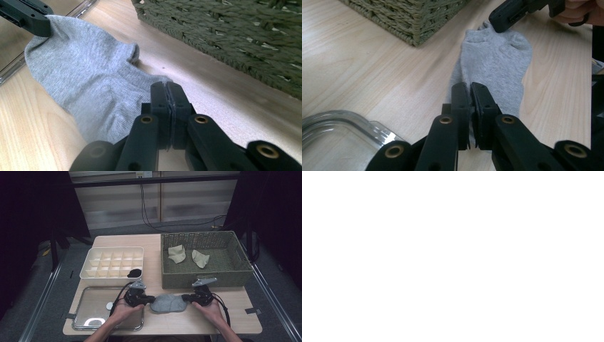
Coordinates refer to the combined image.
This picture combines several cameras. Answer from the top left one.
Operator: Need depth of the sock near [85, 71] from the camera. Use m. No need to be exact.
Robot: Approx. 0.13 m.
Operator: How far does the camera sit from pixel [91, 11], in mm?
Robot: Approx. 203 mm.
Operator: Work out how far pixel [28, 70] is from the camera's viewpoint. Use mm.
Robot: Approx. 186 mm.
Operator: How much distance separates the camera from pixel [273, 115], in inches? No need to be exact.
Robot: Approx. 4 in.
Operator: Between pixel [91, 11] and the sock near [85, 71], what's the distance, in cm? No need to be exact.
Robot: Approx. 12 cm.
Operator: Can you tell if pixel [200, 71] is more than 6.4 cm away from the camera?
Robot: Yes.
